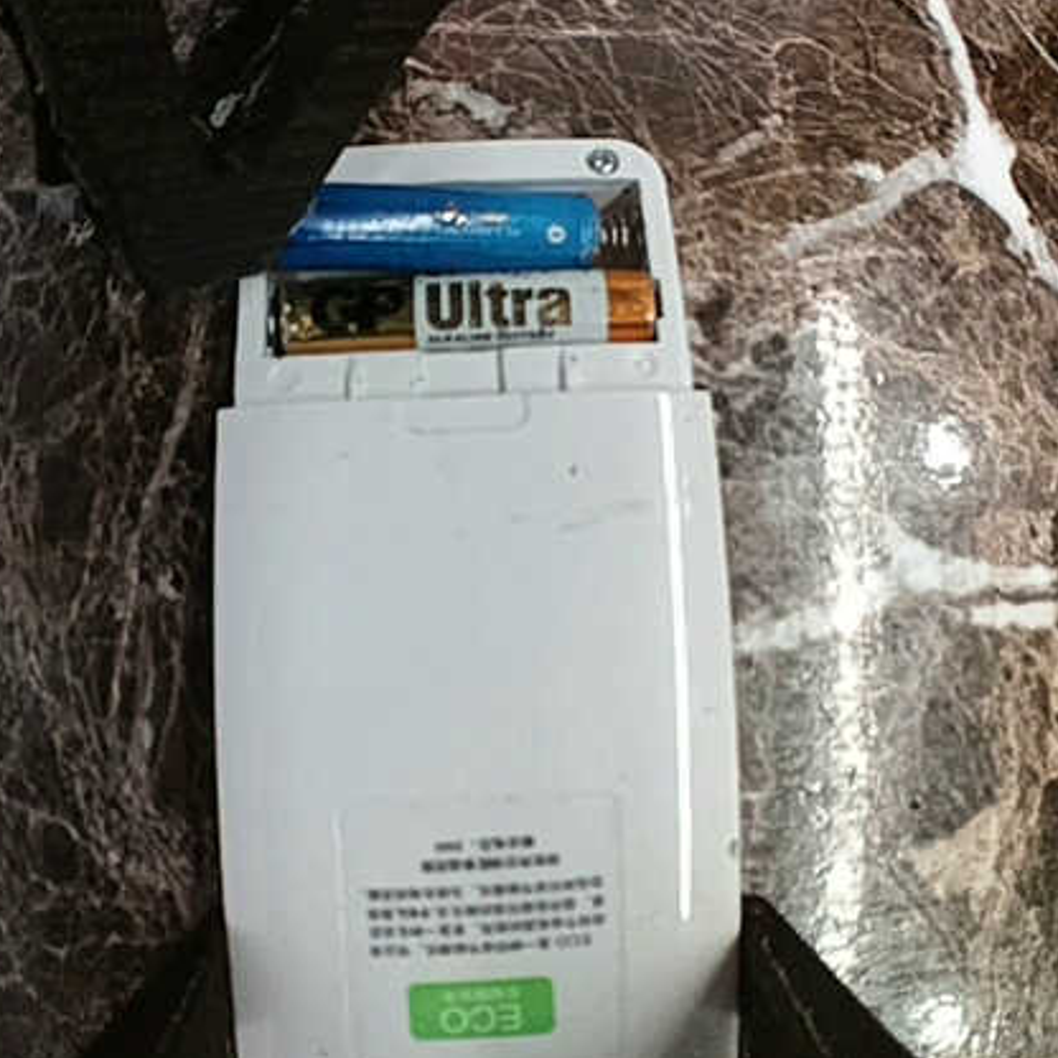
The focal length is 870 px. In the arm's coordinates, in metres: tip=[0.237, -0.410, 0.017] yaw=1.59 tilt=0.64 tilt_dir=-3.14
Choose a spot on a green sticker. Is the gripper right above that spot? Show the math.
Green sticker: at (504, 1005)
Where the gripper would land: (490, 949)
Gap right in the image ~ 0.002 m
Gap up in the image ~ -0.002 m
Image right, in the arm's axes = (cos(yaw), sin(yaw)) = (cos(1.59), sin(1.59)) = (-0.019, 1.000)
Image up, in the arm's axes = (-sin(yaw), cos(yaw)) = (-1.000, -0.019)
Move = gap right * image right + gap up * image up = 0.002 * (-0.019, 1.000) + (-0.002) * (-1.000, -0.019) = (0.002, 0.002) m
New position = tip + move = (0.237, -0.410) + (0.002, 0.002) = (0.239, -0.408) m
Length of the move = sqrt(0.002**2 + 0.002**2) = 0.003 m
Lined up (within 0.02 m)? 0.003 < 0.02, so yes
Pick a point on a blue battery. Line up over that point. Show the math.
Blue battery: at (431, 230)
Where the gripper would land: (490, 949)
Gap right in the image ~ -0.005 m
Gap up in the image ~ 0.082 m
Image right, in the arm's axes = (cos(yaw), sin(yaw)) = (cos(1.59), sin(1.59)) = (-0.019, 1.000)
Image up, in the arm's axes = (-sin(yaw), cos(yaw)) = (-1.000, -0.019)
Move = gap right * image right + gap up * image up = -0.005 * (-0.019, 1.000) + 0.082 * (-1.000, -0.019) = (-0.082, -0.007) m
New position = tip + move = (0.237, -0.410) + (-0.082, -0.007) = (0.155, -0.417) m
Length of the move = sqrt((-0.082)**2 + (-0.007)**2) = 0.082 m
Lined up before moving (within 0.02 m)? 0.082 >= 0.02, so no
